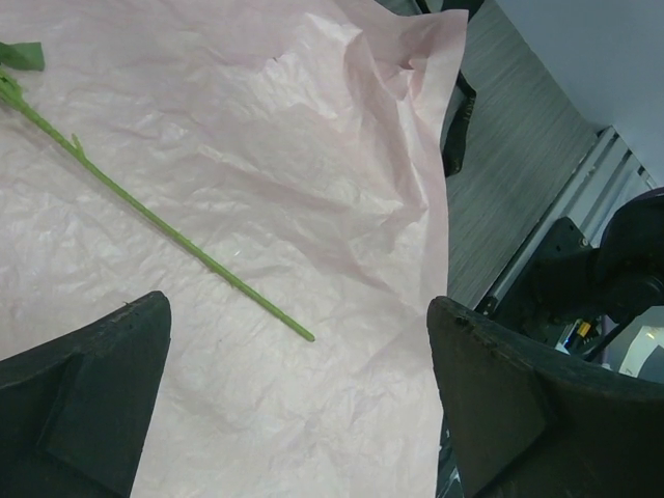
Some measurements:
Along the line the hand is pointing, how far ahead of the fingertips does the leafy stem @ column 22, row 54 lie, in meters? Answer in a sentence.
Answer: The gripper's remaining advance to be level with the leafy stem @ column 22, row 54 is 0.200 m.
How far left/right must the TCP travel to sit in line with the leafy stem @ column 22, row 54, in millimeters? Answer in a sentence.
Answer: The TCP must translate sideways to align with the leafy stem @ column 22, row 54, by 180 mm left.
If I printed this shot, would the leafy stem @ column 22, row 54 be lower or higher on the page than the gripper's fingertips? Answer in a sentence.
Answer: The leafy stem @ column 22, row 54 is higher in the shot.
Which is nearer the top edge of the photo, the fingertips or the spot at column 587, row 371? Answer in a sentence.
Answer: The fingertips are nearer the top of the photo than the spot at column 587, row 371.
